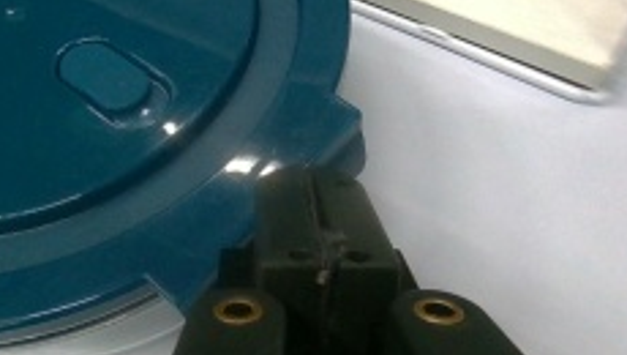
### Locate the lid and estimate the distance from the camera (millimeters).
[23, 94], 106 millimetres

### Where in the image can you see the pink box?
I don't see the pink box anywhere in the frame.

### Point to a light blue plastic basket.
This photo doesn't show any light blue plastic basket.

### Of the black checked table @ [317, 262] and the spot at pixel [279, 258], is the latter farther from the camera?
No black checked table in view, so I can't say.

